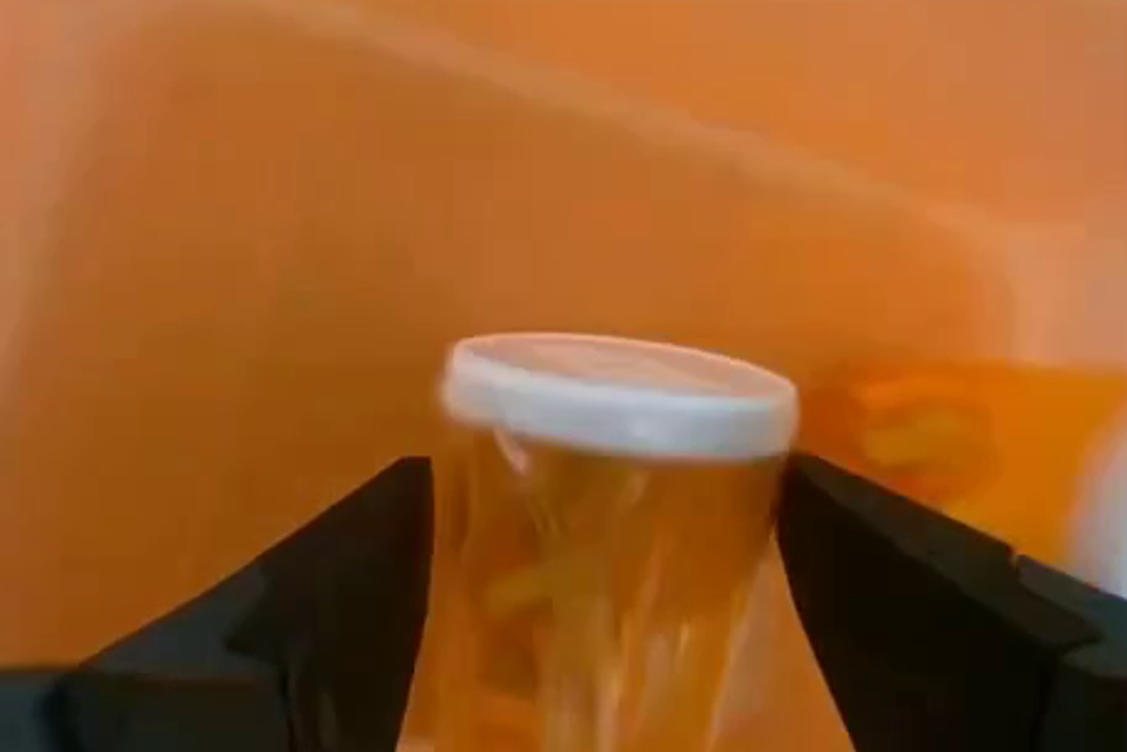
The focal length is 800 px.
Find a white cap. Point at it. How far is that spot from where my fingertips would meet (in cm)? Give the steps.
Where the fingertips would meet: pixel (611, 502), depth: about 10.9 cm
White cap: pixel (595, 393), depth: about 10.0 cm
Ahead = object depth - fingertip depth = 10.0 - 10.9 = -0.9 cm
Right of the fingertips: about -0.3 cm
Down from the fingertips: about -1.5 cm
Distance = sqrt(ahead^2 + right^2 + down^2) = sqrt((-0.9)^2 + (-0.3)^2 + (-1.5)^2) = 1.8 cm
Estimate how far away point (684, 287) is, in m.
0.13
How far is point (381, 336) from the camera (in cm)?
12.2
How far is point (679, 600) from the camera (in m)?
0.11
